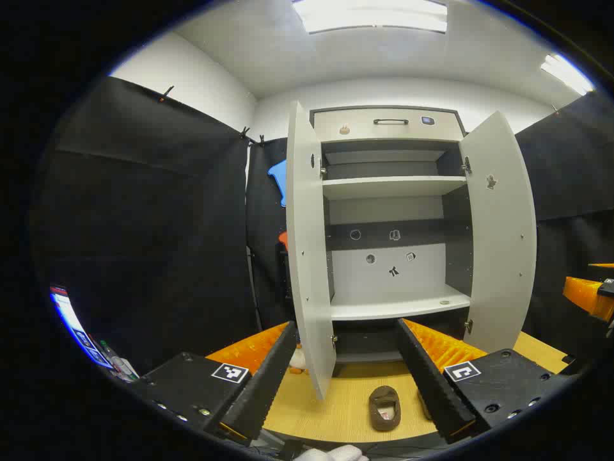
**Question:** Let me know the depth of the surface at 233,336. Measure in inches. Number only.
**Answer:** 36.3

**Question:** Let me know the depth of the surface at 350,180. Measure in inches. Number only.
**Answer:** 19.9

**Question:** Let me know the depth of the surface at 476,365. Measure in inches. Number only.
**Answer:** 1.8

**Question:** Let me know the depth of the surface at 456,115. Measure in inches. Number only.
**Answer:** 17.0

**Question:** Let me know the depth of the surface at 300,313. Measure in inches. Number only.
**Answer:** 11.2

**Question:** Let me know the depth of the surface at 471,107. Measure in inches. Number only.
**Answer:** 34.4

